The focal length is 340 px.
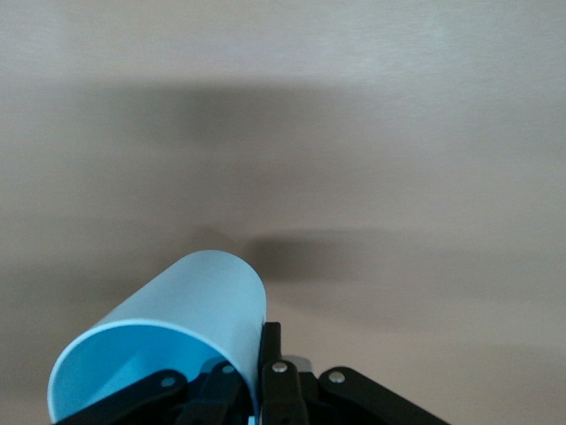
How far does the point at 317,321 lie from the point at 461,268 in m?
0.11

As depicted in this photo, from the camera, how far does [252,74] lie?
19.5 cm

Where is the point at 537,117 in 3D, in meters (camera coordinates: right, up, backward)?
(0.143, 0.053, -0.190)

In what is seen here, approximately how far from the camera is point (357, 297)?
24.0cm

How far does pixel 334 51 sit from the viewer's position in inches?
7.37

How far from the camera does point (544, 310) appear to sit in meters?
0.23

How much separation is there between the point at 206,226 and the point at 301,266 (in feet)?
0.23

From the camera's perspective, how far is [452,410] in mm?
270

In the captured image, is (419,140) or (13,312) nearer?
(419,140)

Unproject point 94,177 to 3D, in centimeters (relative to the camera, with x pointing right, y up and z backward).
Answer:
(-12.3, 2.3, -22.3)

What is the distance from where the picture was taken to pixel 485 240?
0.717ft

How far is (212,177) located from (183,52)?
0.07 meters

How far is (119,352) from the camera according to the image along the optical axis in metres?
0.17

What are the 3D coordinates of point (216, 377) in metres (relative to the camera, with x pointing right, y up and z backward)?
(-0.022, -0.054, -0.112)

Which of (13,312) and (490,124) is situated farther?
(13,312)

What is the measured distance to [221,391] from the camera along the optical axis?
0.10 meters

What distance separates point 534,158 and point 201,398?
0.708 feet

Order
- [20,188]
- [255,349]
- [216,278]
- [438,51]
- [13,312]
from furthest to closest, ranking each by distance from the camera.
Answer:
[13,312], [20,188], [438,51], [216,278], [255,349]

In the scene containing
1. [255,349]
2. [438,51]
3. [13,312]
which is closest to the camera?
[255,349]

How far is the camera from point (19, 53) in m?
0.20

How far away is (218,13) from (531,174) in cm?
20.2

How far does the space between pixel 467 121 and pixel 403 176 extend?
0.152ft

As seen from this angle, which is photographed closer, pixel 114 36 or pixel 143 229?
pixel 114 36
